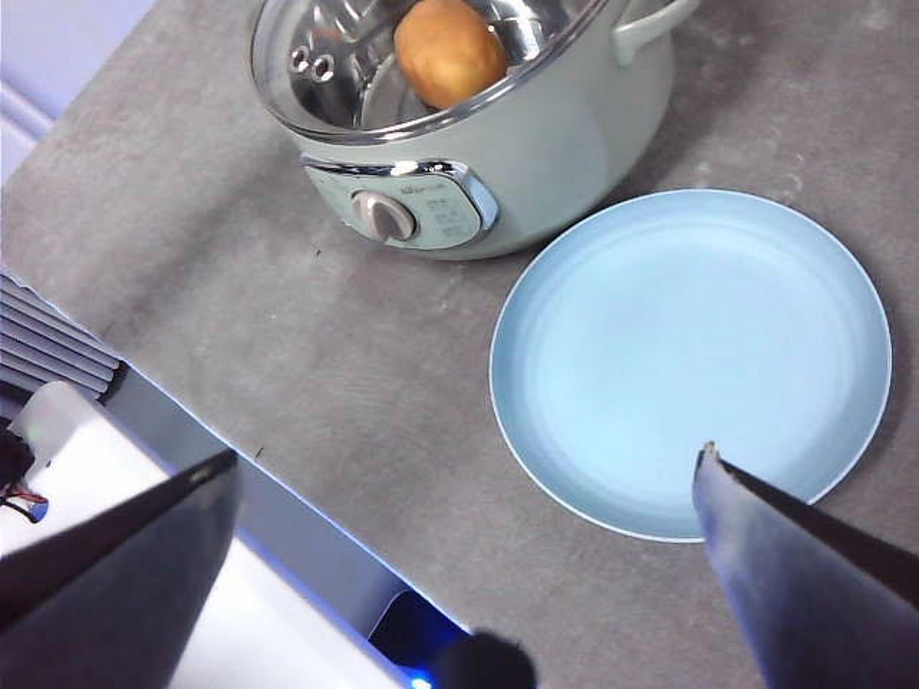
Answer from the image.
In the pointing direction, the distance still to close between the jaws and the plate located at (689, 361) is 21.3 centimeters.
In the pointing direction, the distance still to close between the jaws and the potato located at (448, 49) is 31.0 centimeters.
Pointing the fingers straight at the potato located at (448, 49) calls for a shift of 1.2 centimeters left and 9.5 centimeters up.
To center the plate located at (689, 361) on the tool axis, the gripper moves 12.1 centimeters right and 6.6 centimeters down.
